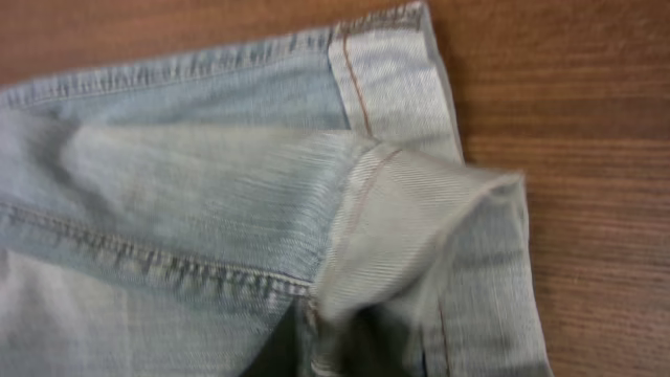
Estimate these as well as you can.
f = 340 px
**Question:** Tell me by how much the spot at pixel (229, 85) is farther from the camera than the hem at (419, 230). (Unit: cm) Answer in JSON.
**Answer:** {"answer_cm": 3.8}

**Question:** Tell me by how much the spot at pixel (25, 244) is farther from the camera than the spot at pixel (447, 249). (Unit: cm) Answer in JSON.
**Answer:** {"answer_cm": 5.7}

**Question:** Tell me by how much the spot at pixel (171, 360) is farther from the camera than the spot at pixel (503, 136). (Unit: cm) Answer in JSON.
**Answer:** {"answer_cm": 2.2}

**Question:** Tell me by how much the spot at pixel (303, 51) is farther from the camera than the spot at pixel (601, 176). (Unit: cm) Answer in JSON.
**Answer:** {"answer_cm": 2.7}

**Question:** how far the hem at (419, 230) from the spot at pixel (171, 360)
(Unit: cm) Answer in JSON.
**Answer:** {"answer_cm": 11.4}

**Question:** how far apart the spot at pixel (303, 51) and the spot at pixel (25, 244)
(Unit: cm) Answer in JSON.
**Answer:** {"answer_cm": 16.5}

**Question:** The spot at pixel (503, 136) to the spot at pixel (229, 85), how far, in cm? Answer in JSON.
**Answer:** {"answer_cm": 11.1}

